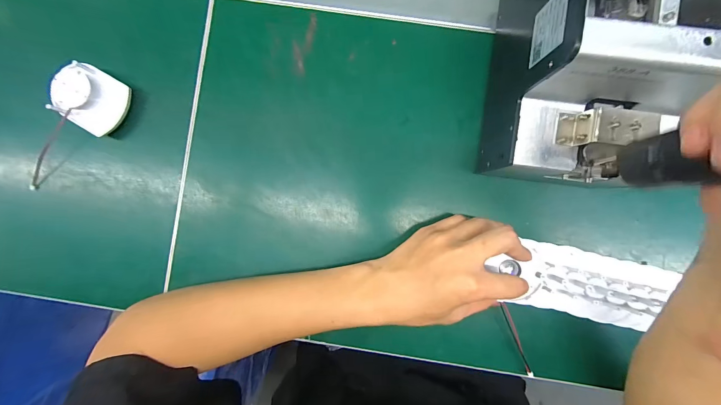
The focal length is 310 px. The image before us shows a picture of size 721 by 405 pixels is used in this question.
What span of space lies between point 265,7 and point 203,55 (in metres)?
0.084

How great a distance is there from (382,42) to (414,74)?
0.157 ft

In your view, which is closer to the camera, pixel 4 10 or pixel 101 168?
pixel 101 168

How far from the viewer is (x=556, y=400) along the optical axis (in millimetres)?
1043

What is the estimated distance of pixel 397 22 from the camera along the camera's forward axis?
32.3 cm

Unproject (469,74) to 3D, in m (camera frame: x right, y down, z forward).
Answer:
(0.113, -0.132, 0.317)

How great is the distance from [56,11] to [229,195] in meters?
0.305

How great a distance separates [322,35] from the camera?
327 mm

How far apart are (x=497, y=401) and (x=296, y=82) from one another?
17.49 inches

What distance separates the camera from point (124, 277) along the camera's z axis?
0.331 metres

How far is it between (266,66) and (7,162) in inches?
12.70

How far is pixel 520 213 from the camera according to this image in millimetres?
317

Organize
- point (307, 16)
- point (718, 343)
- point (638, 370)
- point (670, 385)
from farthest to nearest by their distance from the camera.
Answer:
point (307, 16), point (638, 370), point (670, 385), point (718, 343)

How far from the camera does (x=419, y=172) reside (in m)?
0.326

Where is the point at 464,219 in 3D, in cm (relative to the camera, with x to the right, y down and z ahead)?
(9.8, 1.6, 29.0)

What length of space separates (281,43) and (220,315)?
0.281 m

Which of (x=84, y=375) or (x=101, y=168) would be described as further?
(x=101, y=168)

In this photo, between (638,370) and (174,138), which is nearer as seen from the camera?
(638,370)

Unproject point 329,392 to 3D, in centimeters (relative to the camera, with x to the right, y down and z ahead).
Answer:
(-3.6, 21.9, 35.3)

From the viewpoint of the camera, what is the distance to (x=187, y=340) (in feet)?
0.851

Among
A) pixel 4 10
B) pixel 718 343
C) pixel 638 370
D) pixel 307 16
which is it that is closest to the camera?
pixel 718 343

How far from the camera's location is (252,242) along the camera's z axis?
32.1cm

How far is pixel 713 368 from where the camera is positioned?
0.192 m
